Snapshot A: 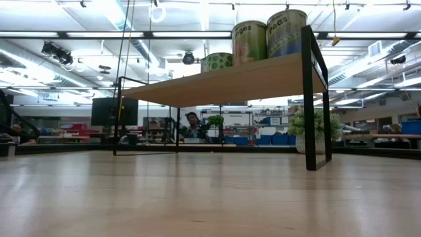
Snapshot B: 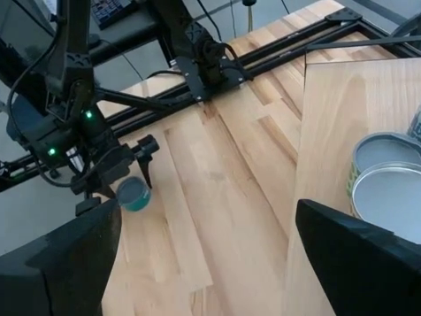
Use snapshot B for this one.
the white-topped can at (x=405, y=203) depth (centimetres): 22.8
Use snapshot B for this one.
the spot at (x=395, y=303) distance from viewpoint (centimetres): 6.7
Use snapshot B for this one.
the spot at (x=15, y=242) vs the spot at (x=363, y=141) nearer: spot at (x=363, y=141)
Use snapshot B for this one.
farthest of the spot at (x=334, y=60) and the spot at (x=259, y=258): spot at (x=334, y=60)
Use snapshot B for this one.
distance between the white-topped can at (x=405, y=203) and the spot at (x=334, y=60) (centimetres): 53.7
